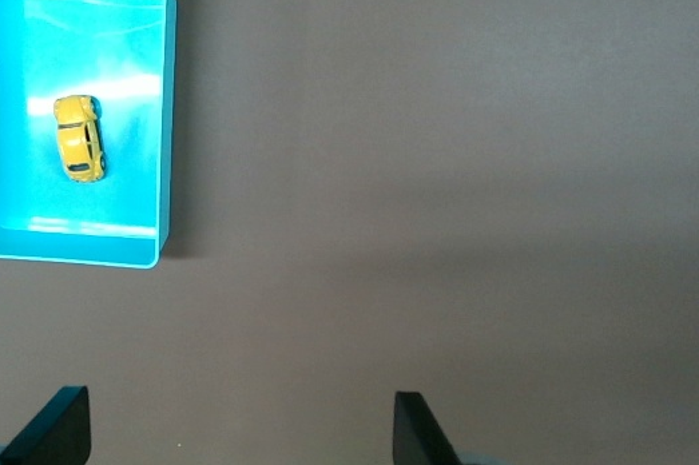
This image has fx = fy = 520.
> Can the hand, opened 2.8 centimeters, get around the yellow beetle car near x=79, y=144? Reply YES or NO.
NO.
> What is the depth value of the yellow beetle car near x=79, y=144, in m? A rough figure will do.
The yellow beetle car near x=79, y=144 sits about 0.61 meters away.
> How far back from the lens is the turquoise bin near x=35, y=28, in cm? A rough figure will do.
About 63 centimeters from the camera.
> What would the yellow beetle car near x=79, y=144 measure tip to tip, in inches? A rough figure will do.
That's around 4 inches.
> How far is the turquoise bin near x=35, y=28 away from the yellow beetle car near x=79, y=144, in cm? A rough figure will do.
Around 16 centimeters.
